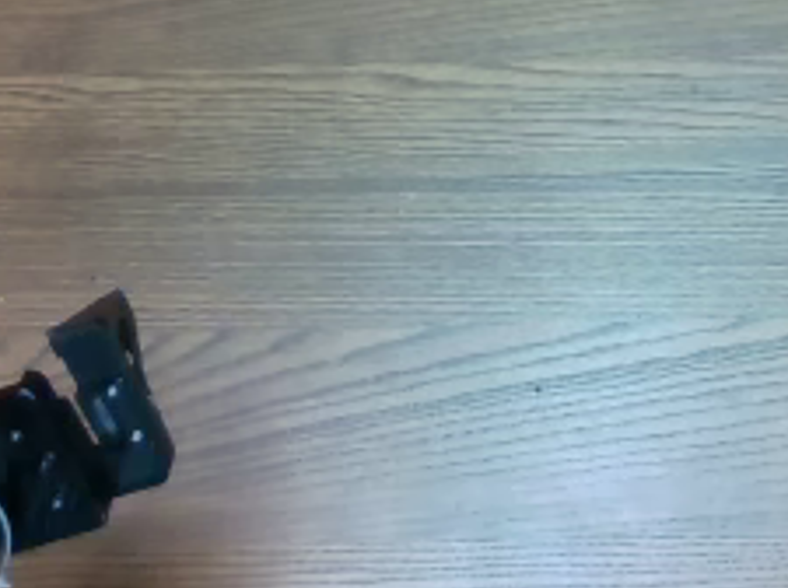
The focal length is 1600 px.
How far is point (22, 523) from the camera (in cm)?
57.0
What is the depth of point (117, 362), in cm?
57.4
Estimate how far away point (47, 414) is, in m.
0.551
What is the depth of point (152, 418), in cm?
58.4
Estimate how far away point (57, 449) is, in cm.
55.7
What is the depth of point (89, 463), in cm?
57.6
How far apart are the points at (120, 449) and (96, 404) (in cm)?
2.1
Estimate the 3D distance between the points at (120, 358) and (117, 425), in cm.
2.5
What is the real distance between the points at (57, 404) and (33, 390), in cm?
1.5
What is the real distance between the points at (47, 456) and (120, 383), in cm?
3.5
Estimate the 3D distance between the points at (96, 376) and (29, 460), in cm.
3.7
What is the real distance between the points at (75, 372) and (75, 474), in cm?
3.6
